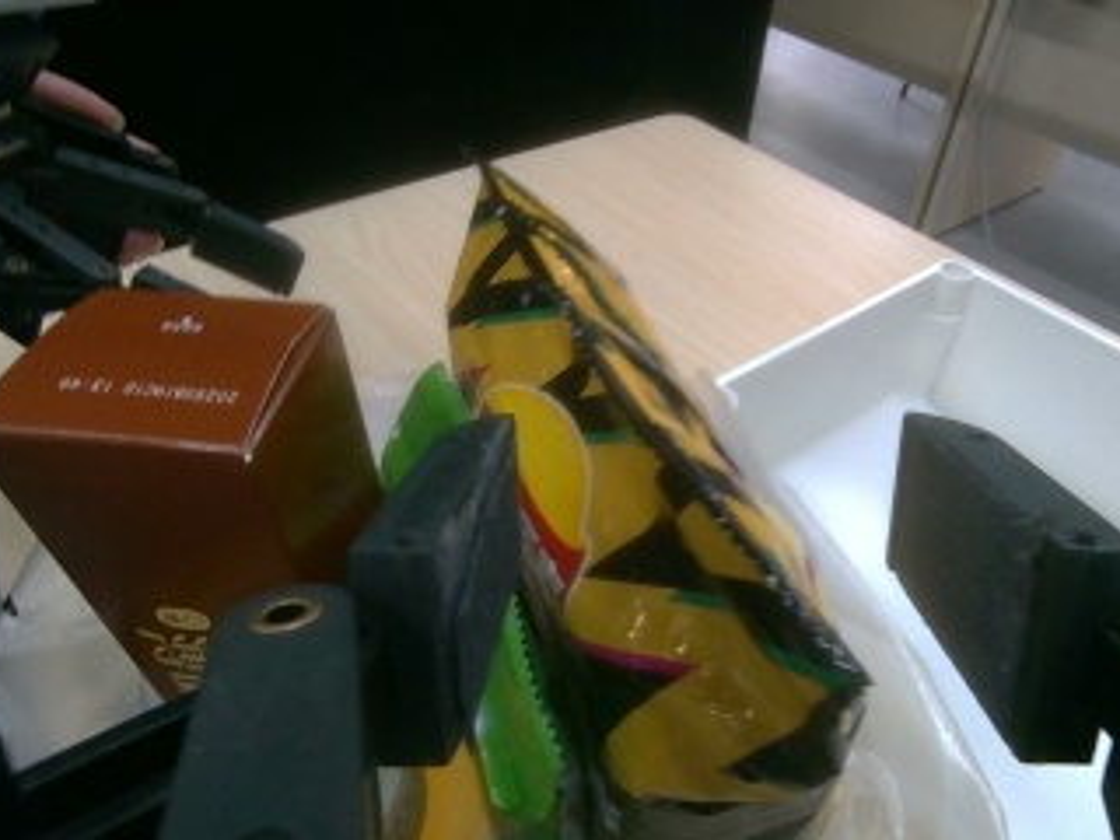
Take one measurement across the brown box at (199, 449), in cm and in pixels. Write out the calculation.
True size ≈ 7.2 cm
Endpoints: (59, 559), (341, 339)
Size in the image = sqrt((341 - 59)^2 + (559 - 339)^2) = 358 px
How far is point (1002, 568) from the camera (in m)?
0.08
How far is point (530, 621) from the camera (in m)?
0.15
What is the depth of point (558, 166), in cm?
63.3
